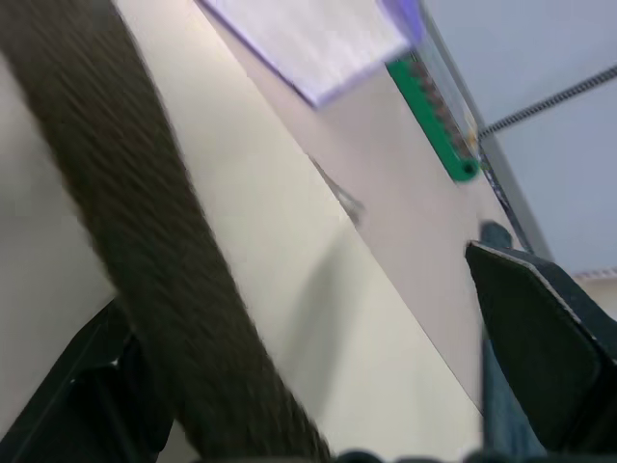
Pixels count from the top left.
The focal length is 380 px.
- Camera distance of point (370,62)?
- 164 mm
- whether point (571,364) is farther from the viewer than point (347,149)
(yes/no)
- no
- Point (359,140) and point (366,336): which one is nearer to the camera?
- point (366,336)
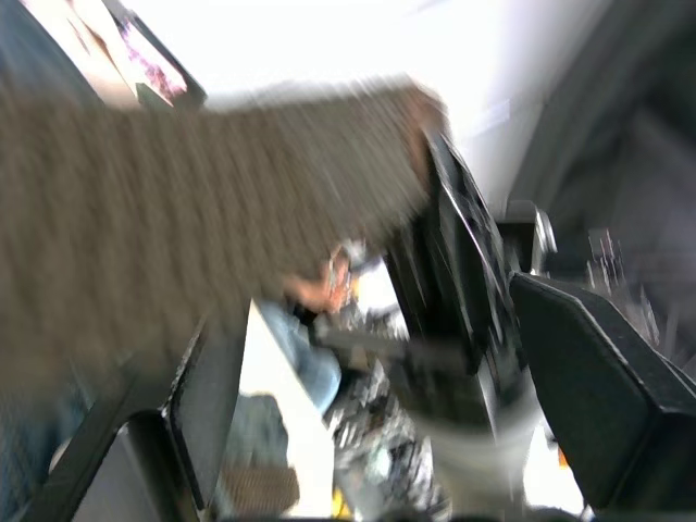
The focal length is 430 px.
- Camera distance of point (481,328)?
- 122 mm
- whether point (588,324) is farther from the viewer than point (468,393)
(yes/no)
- no
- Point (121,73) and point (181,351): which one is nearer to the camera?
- point (181,351)
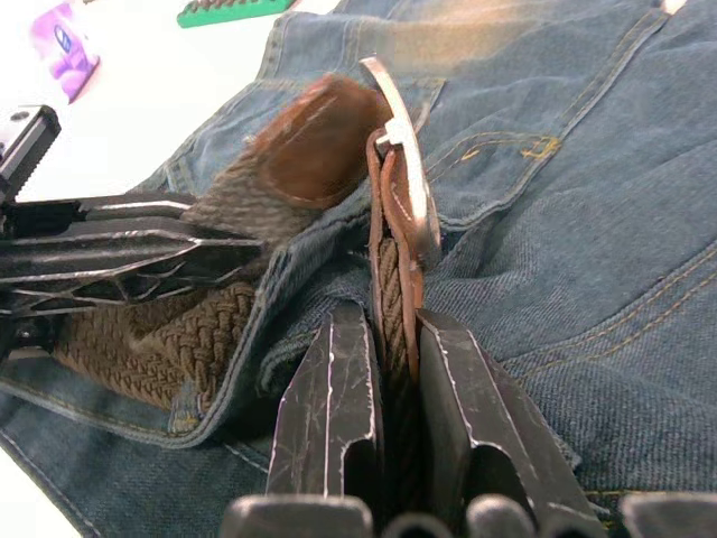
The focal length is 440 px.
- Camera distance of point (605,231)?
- 150 mm
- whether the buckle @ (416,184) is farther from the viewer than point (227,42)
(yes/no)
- no
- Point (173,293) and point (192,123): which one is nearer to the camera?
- point (173,293)
